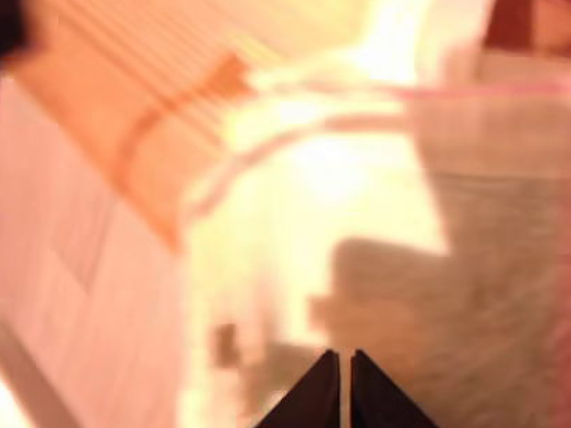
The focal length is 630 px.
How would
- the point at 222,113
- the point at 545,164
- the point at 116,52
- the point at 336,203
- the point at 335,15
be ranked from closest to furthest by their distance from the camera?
the point at 545,164 → the point at 336,203 → the point at 335,15 → the point at 222,113 → the point at 116,52

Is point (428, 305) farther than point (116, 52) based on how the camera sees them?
No

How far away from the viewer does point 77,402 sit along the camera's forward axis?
299 mm

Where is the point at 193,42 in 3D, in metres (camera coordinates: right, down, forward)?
(-0.031, -0.059, 0.225)

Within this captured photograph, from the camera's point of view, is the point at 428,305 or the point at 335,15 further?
the point at 335,15

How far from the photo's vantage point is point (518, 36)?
0.145 metres

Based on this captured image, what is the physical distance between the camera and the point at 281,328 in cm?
15.1

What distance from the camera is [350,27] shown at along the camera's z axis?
17.8 cm

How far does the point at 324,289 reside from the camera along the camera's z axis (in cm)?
14.0

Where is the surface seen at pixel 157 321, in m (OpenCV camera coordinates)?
(-0.050, 0.042, 0.250)

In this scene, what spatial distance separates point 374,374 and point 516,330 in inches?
1.05

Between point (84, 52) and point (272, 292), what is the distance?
0.554 ft

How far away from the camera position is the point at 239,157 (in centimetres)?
15.3

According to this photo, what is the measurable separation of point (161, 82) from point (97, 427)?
0.157 meters

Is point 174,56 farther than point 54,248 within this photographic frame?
No

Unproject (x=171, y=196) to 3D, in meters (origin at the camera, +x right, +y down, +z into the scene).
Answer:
(-0.042, -0.006, 0.239)

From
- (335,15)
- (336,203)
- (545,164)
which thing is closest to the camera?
(545,164)

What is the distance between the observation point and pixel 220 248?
16.3 centimetres

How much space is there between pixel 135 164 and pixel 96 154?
0.089 feet

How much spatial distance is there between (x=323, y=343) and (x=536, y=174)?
62mm

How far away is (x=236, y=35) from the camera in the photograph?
8.25 inches

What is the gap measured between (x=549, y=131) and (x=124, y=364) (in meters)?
0.215

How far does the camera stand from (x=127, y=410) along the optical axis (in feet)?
0.888
